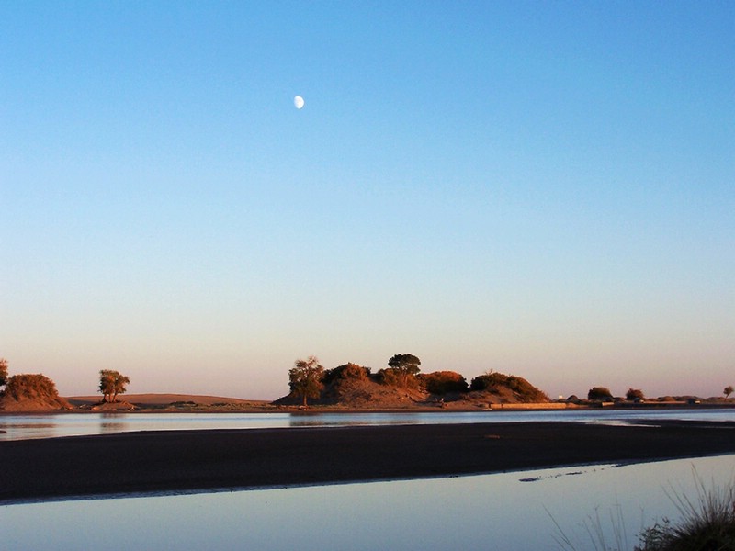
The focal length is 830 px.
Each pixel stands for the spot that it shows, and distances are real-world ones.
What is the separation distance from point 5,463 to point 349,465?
31.8ft

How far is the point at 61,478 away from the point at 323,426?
2931 centimetres

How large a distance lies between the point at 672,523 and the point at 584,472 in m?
9.27

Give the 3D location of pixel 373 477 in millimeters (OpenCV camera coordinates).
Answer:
(151, 5089, 20938)

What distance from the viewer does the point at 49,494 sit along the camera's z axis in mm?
17516

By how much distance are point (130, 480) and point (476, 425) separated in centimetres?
3291

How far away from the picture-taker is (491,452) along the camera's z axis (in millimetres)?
27875

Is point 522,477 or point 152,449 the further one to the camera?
point 152,449

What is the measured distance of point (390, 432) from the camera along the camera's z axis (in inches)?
1618

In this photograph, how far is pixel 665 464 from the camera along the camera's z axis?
2425 cm

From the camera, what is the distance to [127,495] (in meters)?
17.5

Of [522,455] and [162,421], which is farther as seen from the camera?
[162,421]

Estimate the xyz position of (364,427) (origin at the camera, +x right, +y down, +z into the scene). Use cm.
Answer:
(-18, 856, 4669)

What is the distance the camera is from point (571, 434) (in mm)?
38156

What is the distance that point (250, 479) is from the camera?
794 inches

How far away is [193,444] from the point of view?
3123 cm

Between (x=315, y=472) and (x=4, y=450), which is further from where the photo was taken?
(x=4, y=450)

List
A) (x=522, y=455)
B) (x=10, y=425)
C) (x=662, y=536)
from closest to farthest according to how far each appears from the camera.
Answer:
(x=662, y=536)
(x=522, y=455)
(x=10, y=425)

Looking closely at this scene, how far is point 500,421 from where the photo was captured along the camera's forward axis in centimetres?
6084

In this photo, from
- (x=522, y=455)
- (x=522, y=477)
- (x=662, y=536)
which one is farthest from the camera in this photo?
(x=522, y=455)

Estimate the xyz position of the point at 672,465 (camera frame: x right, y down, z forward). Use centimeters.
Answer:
(880, 548, 2397)

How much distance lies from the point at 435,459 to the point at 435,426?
2419 cm

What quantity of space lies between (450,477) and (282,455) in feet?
23.4
